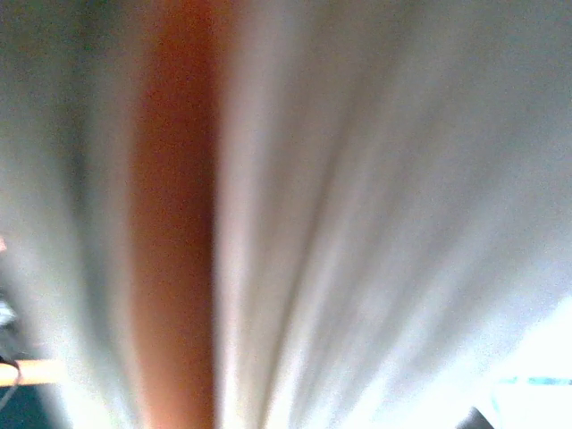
Operator: Checking: how far is the point at (520, 414) from my camera right now?
Robot: about 18.2 cm
Operator: Estimate the camera's range to the point at (520, 410).
Robot: about 18.3 cm
Operator: Please report the distance between the lens and the point at (529, 405).
Robot: about 18.0 cm
Operator: Tell me the distance between the point at (529, 405) and the point at (520, 410).
Robot: about 0.6 cm
